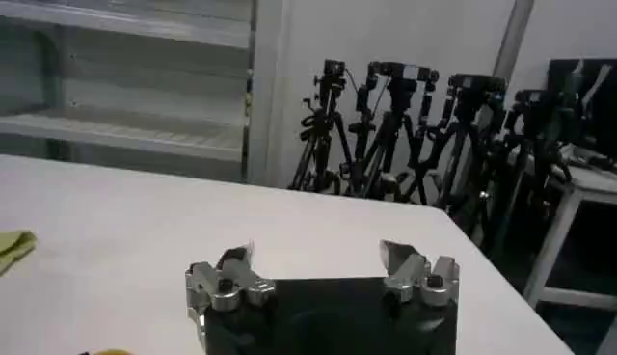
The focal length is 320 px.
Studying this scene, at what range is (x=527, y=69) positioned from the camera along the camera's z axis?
60.33 inches

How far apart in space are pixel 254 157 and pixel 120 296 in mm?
1174

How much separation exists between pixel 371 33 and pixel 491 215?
37.40 inches

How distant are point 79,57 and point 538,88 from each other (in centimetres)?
211.5

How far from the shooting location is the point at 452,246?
0.513 meters

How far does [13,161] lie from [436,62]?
1.579m

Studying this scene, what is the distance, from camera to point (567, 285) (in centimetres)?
140.3

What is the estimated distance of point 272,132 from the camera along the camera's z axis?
1557mm

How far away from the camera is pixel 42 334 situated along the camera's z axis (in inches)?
10.58

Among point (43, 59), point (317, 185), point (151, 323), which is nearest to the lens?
point (151, 323)

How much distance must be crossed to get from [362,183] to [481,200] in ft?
1.373

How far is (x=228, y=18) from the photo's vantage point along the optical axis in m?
1.314

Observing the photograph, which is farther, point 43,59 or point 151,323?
point 43,59

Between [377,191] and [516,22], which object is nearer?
[377,191]

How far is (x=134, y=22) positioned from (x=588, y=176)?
5.541 ft

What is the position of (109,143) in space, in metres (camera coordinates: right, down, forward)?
(-0.683, -0.136, 1.065)

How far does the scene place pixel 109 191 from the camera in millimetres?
533

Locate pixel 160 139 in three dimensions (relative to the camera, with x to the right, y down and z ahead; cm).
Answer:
(-52.3, -15.2, 109.4)

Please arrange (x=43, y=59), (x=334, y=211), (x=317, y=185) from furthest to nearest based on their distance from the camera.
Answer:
1. (x=43, y=59)
2. (x=317, y=185)
3. (x=334, y=211)

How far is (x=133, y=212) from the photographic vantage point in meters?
0.481

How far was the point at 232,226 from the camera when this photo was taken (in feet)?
1.579

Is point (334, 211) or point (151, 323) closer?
point (151, 323)

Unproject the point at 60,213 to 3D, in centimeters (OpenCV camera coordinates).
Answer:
(-36.1, 4.3, 45.3)
